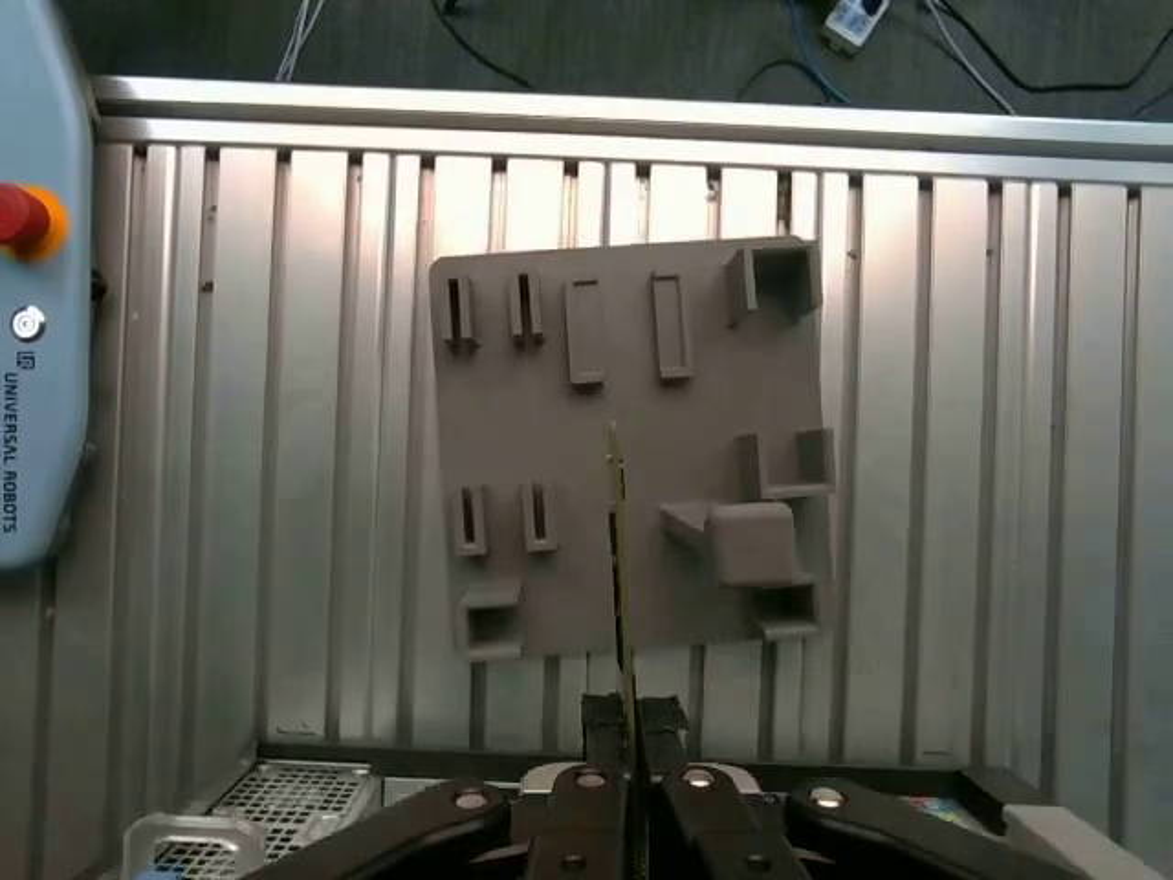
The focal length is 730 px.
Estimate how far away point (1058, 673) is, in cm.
40.1
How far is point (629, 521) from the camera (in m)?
0.391
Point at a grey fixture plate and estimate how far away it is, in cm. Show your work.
Position in the image: (686, 343)
Edges: (623, 248), (649, 645)
Size in the image = sqrt((649 - 623)^2 + (645 - 248)^2) = 398 px
True size ≈ 21.5 cm
Depth = focal length * true size / size in the image = 730 * 21.5 / 398 = 39.4 cm
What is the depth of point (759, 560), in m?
0.254
